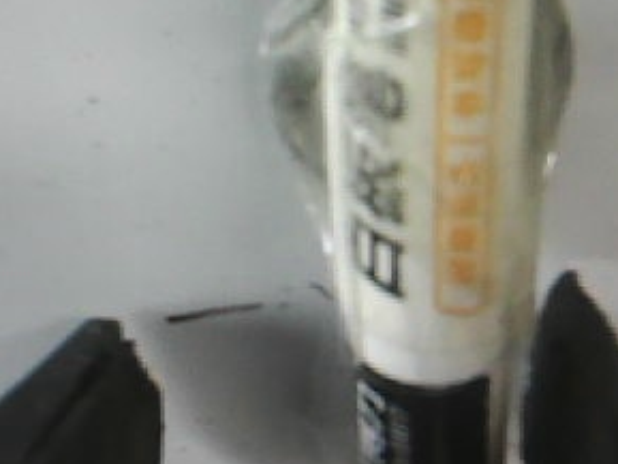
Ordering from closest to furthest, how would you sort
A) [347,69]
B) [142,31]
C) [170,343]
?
[347,69] < [142,31] < [170,343]

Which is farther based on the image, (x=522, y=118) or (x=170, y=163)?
(x=170, y=163)

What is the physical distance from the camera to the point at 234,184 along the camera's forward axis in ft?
0.374

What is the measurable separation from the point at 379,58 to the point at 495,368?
33mm

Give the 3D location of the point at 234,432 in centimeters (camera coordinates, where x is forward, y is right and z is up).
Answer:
(13.7, -0.9, -2.6)

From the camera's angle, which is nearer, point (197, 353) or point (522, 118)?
point (522, 118)

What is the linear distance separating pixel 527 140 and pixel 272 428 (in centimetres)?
6.5

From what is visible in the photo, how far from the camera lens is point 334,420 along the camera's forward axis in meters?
0.137

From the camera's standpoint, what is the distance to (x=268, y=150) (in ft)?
0.366

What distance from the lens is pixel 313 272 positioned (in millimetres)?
122

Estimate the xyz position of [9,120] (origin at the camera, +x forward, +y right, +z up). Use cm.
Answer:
(10.8, -3.0, 1.1)

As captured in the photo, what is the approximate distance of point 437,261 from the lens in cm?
8.9

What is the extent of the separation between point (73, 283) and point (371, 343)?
0.041 meters

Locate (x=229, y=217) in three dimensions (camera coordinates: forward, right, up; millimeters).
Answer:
(116, -9, 2)

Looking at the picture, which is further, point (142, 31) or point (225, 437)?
point (225, 437)

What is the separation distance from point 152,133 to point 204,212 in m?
0.011

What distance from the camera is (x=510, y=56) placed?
0.079 meters

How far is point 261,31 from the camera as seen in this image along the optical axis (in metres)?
0.103

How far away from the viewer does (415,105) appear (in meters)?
0.080

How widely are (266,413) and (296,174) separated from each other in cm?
4.1

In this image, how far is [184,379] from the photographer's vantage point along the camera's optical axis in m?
0.131

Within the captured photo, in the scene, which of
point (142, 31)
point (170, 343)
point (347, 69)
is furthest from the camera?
point (170, 343)
